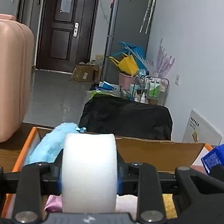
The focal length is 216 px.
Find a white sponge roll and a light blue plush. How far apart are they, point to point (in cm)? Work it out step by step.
White sponge roll: at (89, 172), depth ≈ 10.4 cm
Light blue plush: at (48, 144), depth ≈ 25.7 cm
Difference in the image plane ≈ 5.3 cm
Depth difference = 25.7 - 10.4 = 15.3 cm
Distance = √(difference in the image plane² + depth difference²) = √(5.3² + 15.3²) = 16.2 cm
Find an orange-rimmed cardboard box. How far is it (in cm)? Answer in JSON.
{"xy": [161, 153], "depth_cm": 37.7}
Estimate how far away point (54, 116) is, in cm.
255.2
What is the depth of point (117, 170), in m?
0.11
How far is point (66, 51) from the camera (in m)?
4.62
